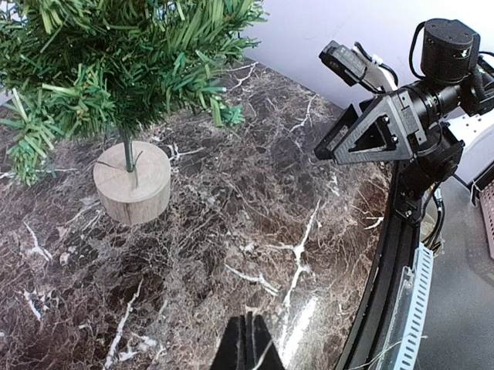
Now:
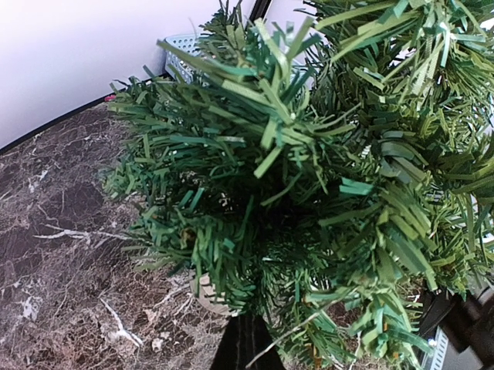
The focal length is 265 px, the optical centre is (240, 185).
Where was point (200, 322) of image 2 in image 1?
[105, 236]
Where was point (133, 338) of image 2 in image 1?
[44, 253]
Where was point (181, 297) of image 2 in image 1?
[90, 214]
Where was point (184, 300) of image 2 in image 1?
[92, 216]
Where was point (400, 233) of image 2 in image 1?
moved
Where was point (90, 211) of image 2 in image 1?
hidden
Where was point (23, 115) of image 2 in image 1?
out of view
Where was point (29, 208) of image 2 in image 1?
out of view
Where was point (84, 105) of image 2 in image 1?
hidden
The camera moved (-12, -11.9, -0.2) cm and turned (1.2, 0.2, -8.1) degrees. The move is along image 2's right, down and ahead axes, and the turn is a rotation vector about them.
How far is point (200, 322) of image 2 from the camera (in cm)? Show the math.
Same point in image 1: (105, 236)
Lens distortion: too large to triangulate
Estimated depth ≈ 28.3 cm
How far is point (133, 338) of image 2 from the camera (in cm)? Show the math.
Same point in image 1: (44, 253)
Lens distortion: too large to triangulate
Estimated depth ≈ 24.6 cm
